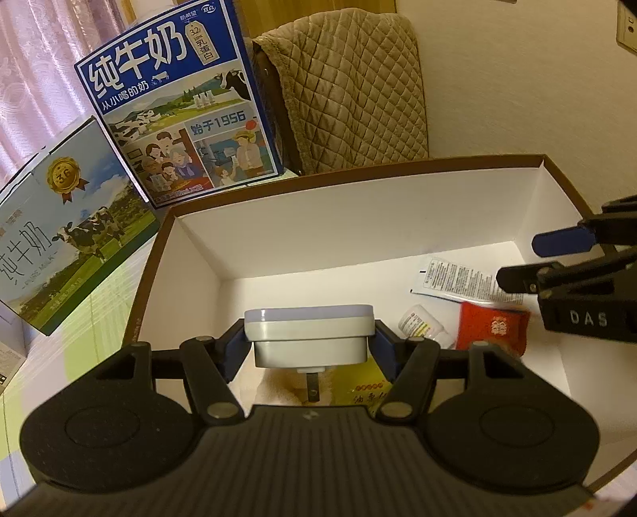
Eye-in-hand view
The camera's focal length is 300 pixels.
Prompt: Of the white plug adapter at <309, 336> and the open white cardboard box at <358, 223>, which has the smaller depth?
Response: the white plug adapter

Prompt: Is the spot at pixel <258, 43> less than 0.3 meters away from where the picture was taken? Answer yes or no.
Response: no

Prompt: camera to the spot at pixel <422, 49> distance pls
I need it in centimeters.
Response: around 56.5 centimeters

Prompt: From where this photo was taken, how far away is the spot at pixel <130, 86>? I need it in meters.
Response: around 0.282 meters

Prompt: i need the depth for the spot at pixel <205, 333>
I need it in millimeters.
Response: around 264 millimeters

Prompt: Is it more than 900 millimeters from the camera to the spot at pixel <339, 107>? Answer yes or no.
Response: no

